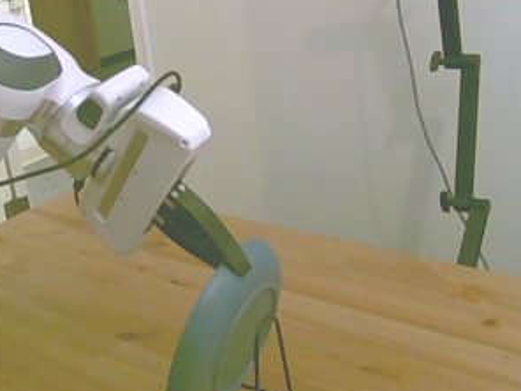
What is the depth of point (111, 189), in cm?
67.2
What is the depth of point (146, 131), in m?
0.602
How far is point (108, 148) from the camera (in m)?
0.640
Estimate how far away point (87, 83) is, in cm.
65.7
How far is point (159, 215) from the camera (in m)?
0.654
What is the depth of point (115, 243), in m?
0.703
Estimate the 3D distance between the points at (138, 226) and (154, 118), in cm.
13.7
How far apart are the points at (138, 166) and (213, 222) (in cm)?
8.8
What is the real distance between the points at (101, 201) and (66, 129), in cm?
9.8
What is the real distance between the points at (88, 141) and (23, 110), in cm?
6.9
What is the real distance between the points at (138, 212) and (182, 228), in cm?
4.7
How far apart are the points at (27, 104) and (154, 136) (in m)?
0.112
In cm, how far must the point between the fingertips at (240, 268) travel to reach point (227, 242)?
2.7
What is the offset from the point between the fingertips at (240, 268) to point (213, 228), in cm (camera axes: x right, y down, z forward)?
-2.4, -3.8, -0.2
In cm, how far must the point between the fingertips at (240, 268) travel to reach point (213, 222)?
4.9
